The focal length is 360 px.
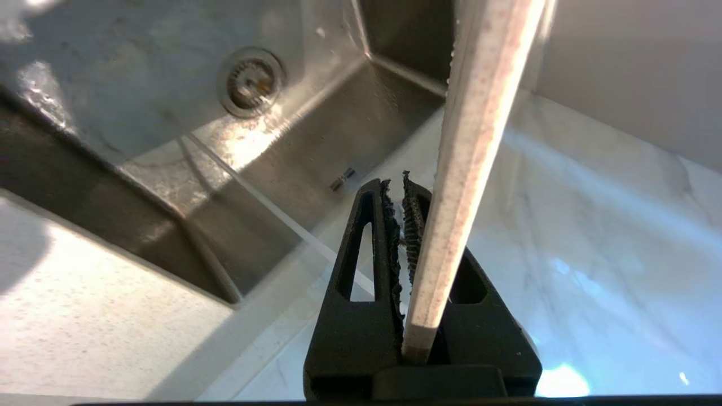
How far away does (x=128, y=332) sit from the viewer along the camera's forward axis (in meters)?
0.404

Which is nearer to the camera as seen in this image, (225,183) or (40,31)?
(40,31)

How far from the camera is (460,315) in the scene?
82 mm

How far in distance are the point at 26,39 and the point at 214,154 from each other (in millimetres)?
266

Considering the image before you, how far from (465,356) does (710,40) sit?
0.683 metres

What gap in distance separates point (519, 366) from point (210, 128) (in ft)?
1.973

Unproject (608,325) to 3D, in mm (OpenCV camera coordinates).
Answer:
(383, 185, 548)

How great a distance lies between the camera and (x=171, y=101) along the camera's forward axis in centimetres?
51.9

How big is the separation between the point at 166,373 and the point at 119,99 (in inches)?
14.69

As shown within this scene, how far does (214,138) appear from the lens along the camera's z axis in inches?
23.56

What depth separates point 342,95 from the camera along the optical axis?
2.298 feet

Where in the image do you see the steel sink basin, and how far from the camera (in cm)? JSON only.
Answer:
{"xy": [169, 169], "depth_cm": 57.4}

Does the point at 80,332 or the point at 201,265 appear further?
the point at 201,265

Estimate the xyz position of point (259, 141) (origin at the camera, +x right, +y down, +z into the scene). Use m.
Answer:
(-0.183, -0.116, 0.655)

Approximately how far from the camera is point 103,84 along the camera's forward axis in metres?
0.452

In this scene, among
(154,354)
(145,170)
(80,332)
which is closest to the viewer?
(80,332)

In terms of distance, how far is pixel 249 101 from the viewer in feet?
1.990

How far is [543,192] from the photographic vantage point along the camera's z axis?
2.218 ft
